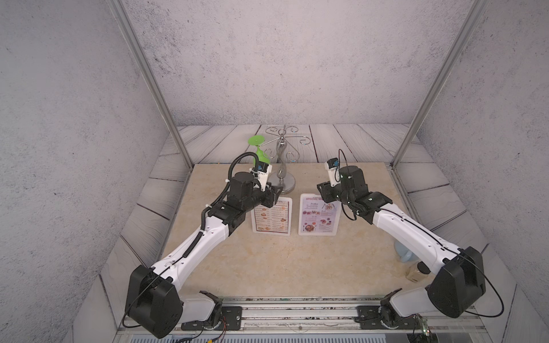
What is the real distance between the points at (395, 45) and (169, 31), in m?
0.84
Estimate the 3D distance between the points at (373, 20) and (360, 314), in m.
1.03
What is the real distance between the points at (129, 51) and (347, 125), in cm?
95.9
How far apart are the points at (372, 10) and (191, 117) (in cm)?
85.3
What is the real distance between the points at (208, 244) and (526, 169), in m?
0.87
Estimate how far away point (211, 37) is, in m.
0.79
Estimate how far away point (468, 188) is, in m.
0.79
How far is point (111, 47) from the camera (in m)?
0.70
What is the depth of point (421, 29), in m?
0.78
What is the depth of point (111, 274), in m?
0.69
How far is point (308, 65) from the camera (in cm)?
87.7
